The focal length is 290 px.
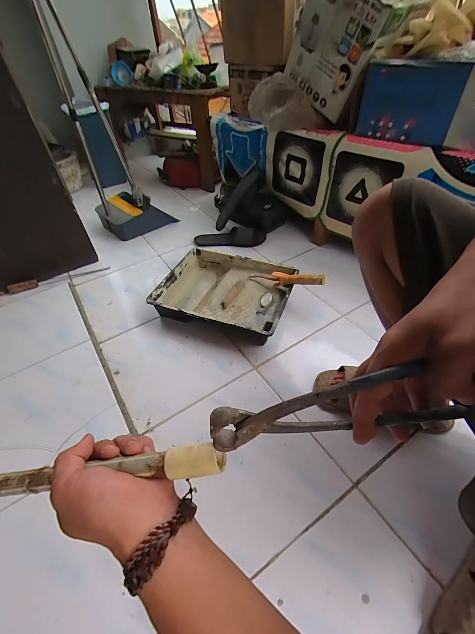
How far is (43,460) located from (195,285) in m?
0.576

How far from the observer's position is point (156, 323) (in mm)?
800

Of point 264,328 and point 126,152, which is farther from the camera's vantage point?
point 126,152

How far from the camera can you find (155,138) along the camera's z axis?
1720 millimetres

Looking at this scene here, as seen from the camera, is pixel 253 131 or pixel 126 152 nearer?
pixel 253 131

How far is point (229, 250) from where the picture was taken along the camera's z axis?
3.365 feet

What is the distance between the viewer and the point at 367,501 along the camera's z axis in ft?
1.585

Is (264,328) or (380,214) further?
(264,328)

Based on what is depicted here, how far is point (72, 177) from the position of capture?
1559 millimetres

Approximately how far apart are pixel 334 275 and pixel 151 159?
156.1cm

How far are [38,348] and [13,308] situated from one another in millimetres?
236

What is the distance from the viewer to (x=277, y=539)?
0.462 meters

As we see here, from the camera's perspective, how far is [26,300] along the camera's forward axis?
88.8 centimetres

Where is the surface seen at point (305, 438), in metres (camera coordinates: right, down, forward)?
(0.133, 0.239, 0.563)

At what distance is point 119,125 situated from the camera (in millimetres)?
1594

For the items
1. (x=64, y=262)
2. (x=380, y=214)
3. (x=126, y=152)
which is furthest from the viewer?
(x=126, y=152)

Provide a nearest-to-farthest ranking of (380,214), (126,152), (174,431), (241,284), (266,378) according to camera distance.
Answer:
(380,214) → (174,431) → (266,378) → (241,284) → (126,152)

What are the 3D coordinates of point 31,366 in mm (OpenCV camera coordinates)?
(-504, 120, 702)

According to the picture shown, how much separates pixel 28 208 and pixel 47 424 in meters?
0.667

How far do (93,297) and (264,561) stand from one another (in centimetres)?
80.8

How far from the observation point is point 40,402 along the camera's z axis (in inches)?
24.79

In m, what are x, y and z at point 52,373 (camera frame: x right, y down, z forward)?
(-0.439, 0.133, 0.684)

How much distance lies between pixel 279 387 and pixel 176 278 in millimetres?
442
